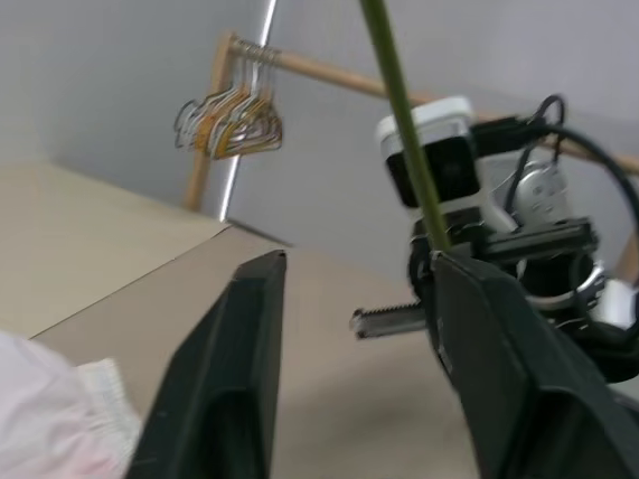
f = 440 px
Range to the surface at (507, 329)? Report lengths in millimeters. ~70 millimeters
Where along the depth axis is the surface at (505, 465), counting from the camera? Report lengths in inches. ~2.9 inches
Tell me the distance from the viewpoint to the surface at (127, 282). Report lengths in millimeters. ~483 millimeters
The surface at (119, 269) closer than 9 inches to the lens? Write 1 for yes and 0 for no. 0
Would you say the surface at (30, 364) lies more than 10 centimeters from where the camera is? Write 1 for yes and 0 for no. 1
